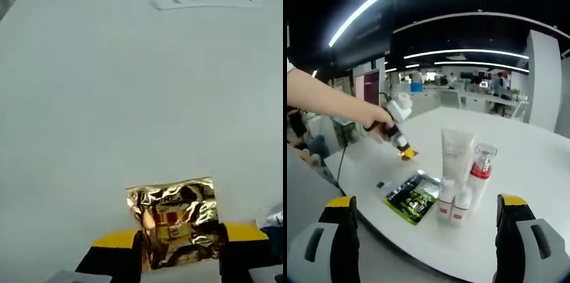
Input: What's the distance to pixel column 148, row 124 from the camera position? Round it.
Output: Somewhere near 0.19 metres.
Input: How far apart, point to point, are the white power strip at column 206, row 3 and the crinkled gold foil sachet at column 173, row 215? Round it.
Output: Roughly 0.38 metres.
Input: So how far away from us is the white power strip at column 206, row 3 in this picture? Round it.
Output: The camera is 0.29 metres from the white power strip at column 206, row 3.
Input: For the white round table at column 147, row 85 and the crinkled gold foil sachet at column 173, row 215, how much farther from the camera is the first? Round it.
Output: It's 0.09 metres farther away.
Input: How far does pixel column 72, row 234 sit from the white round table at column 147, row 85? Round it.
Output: I get 0.18 metres.
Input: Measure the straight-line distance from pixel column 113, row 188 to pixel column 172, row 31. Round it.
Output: 0.23 metres or so.
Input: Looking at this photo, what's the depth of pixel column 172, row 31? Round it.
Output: About 0.25 metres.
